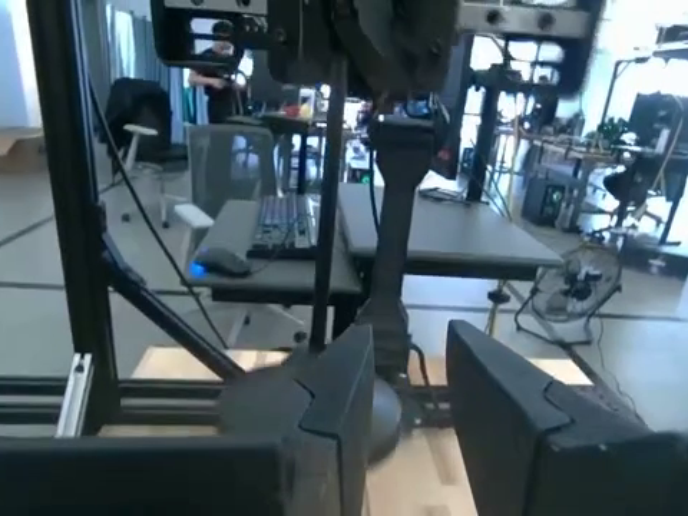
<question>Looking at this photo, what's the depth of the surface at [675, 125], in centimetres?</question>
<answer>360.7 centimetres</answer>
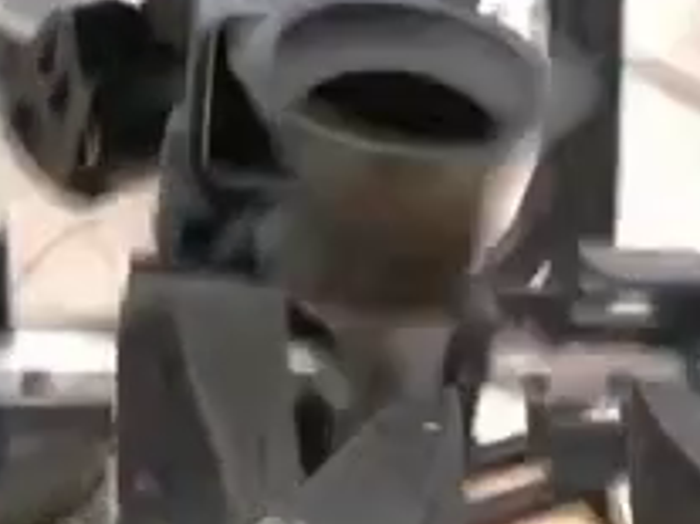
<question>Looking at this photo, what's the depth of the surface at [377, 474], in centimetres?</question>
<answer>8.4 centimetres</answer>
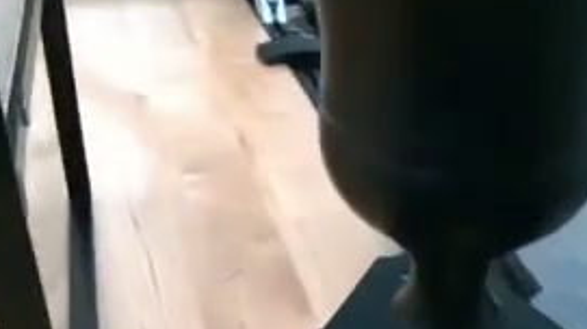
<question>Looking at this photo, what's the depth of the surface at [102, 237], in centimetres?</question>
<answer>34.5 centimetres</answer>
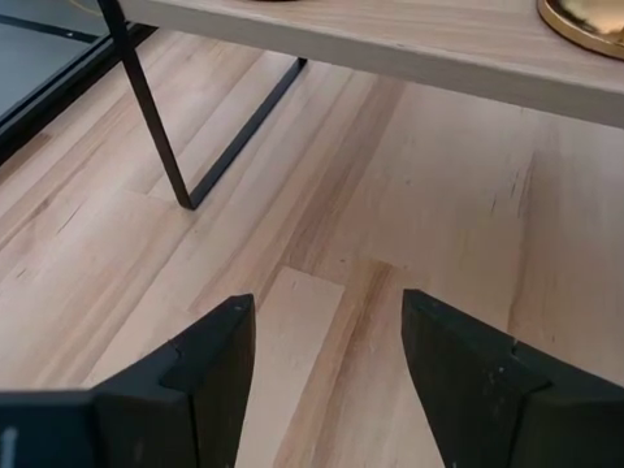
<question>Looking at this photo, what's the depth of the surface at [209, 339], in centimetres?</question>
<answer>7.5 centimetres</answer>
